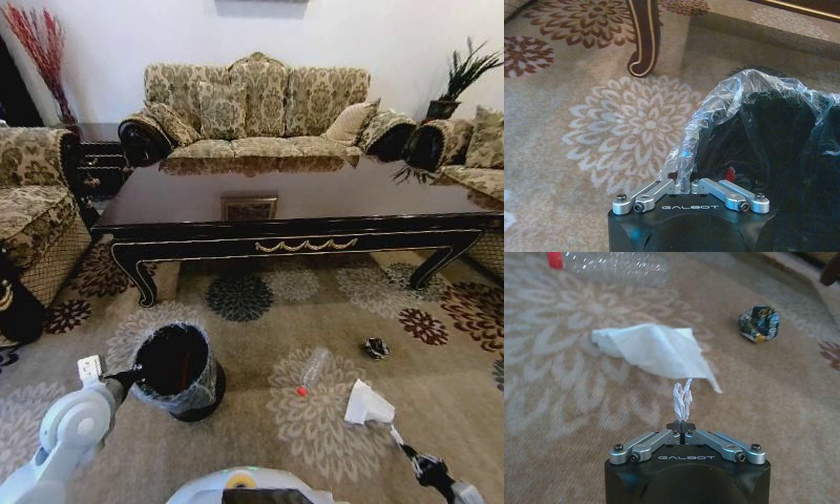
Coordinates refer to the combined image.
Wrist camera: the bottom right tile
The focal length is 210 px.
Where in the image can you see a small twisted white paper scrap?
(682, 402)

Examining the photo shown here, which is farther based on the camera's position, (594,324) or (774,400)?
(774,400)

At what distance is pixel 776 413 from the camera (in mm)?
339

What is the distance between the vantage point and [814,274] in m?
1.332

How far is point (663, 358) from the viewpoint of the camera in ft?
0.890

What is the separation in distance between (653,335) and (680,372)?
2.38 inches

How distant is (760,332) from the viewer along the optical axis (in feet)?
1.457

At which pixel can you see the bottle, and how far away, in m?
[609, 262], 0.378 m

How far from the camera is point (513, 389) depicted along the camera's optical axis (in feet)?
0.715

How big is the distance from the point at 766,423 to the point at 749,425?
36mm

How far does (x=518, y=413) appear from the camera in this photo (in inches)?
8.08

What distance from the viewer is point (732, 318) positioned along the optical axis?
0.505m

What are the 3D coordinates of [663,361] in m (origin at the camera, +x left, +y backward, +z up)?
(0.007, -0.272, 0.023)

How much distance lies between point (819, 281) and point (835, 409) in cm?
118.9

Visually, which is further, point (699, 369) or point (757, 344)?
point (757, 344)

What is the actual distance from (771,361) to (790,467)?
0.234 m

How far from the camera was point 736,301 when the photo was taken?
0.579m

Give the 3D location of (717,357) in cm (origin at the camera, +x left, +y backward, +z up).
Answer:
(-9.1, -38.1, 3.9)

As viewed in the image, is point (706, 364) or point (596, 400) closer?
point (596, 400)
